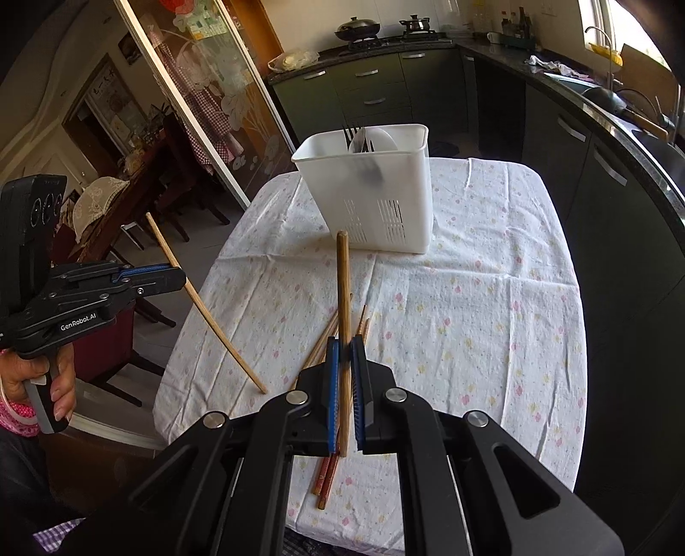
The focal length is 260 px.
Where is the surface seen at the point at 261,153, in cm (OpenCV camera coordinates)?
(-47.4, -77.2, 139.9)

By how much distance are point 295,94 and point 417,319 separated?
5.973 ft

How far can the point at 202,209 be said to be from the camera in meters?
2.186

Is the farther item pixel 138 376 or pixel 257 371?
pixel 138 376

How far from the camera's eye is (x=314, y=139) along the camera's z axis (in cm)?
28.8

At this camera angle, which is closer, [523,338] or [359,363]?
[359,363]

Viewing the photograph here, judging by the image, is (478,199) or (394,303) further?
(478,199)

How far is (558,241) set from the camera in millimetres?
273

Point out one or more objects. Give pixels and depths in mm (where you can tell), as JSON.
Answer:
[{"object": "glass sliding door", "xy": [201, 99]}, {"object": "basket", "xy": [377, 205], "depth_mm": 286}, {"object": "flowered tablecloth", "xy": [471, 308], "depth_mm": 276}]

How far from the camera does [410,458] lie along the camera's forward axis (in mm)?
54

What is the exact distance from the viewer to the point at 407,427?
0.216ft

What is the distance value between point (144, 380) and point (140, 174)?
147.7cm

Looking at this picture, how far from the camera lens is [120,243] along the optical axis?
2492mm

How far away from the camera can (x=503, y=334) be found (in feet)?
0.810

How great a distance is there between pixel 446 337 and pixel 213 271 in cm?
40.6

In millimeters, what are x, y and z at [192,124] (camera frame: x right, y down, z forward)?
(-623, -665, 835)

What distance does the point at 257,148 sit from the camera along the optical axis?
4.457ft

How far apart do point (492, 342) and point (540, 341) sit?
0.062 m
